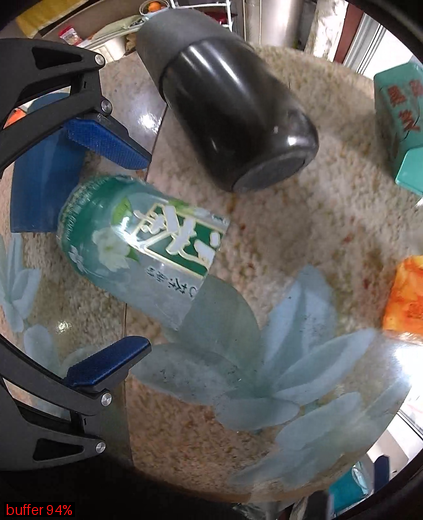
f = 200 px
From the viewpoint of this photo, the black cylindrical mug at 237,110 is 0.071 m away.
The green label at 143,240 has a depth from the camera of 0.074 m.
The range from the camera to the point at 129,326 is 0.141 m.
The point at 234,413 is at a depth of 0.127 m.
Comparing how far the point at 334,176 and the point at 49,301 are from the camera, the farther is the point at 49,301.
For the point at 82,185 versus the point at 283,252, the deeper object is the point at 283,252.
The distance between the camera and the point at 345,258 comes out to 0.120 m.
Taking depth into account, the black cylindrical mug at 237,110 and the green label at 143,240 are 0.070 m apart.
